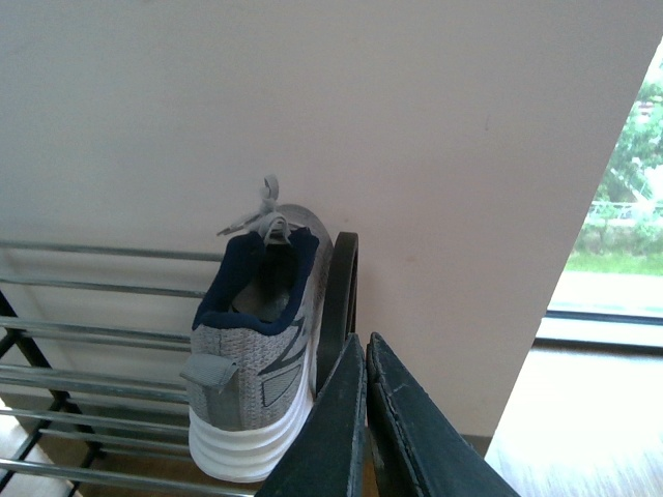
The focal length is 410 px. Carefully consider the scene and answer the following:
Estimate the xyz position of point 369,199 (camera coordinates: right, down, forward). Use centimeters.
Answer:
(3.8, -5.5, 42.3)

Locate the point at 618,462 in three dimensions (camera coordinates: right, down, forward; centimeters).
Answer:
(57.2, 41.6, 81.4)

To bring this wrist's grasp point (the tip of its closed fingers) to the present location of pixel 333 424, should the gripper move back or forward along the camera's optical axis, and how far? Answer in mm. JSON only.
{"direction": "back", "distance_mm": 32}

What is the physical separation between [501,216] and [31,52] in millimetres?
478

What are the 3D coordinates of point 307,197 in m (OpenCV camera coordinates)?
(-0.025, -0.058, 0.427)

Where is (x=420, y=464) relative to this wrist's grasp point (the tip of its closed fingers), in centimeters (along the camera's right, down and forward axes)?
(0.5, 0.9, -4.0)

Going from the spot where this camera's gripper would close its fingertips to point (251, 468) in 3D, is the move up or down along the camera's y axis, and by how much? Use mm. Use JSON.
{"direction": "down", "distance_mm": 93}

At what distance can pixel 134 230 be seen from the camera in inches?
18.63

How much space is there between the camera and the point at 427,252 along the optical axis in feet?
1.50

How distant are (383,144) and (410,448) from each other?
35.5 centimetres

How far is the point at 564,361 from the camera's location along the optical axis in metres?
1.03

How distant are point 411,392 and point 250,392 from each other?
0.14m

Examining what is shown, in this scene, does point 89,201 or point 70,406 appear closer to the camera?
point 89,201

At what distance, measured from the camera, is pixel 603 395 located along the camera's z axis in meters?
0.95

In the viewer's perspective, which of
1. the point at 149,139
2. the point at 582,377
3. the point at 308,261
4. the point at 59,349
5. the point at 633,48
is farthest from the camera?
the point at 582,377

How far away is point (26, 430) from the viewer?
27.42 inches

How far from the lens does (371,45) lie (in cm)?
34.2

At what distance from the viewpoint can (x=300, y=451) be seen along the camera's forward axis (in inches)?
2.46

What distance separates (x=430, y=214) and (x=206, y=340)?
0.991 feet

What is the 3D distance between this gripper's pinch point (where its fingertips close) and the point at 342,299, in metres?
0.19

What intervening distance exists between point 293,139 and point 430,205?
0.502ft

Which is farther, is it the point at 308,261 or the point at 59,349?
the point at 59,349

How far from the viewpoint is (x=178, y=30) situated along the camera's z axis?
35.0 centimetres

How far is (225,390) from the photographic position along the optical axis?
193 millimetres

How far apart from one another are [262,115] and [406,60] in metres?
0.14

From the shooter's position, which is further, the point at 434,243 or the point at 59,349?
the point at 59,349

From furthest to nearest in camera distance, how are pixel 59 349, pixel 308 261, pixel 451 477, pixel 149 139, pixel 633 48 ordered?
pixel 59 349
pixel 149 139
pixel 633 48
pixel 308 261
pixel 451 477
